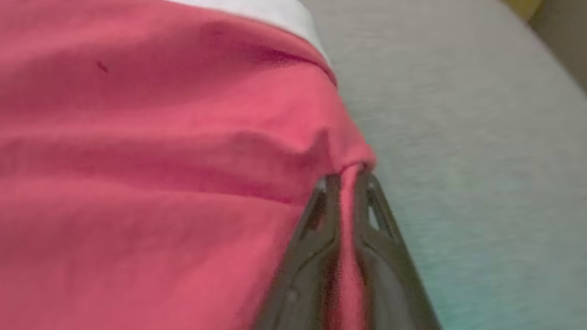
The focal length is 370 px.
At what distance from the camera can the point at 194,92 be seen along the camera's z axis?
0.523ft

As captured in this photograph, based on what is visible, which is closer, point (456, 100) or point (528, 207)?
point (528, 207)

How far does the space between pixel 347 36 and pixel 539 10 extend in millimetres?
418

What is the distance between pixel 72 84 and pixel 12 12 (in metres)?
0.06

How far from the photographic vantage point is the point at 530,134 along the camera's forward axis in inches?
7.05

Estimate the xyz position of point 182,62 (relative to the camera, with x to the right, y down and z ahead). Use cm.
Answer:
(-4.6, -4.3, 16.1)

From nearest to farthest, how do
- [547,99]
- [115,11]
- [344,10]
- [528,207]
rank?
[528,207]
[115,11]
[547,99]
[344,10]

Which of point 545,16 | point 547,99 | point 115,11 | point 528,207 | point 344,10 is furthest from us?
point 545,16

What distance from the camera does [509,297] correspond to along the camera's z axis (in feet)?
0.42

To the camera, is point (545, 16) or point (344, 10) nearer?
point (344, 10)

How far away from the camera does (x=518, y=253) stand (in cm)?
13.9

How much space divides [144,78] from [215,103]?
3.1cm

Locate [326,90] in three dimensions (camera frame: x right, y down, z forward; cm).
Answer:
(1.3, -2.8, 13.9)

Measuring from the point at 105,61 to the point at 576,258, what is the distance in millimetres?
212

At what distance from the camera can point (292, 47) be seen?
0.514 feet

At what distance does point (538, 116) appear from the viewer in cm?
18.8

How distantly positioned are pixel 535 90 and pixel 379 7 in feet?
0.37

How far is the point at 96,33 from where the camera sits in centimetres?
16.4

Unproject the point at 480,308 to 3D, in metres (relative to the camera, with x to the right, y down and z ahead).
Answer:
(0.067, 0.052, 0.125)

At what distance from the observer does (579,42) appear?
41.9 centimetres

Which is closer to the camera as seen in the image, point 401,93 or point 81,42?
point 81,42

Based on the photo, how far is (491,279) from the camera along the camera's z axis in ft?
0.43
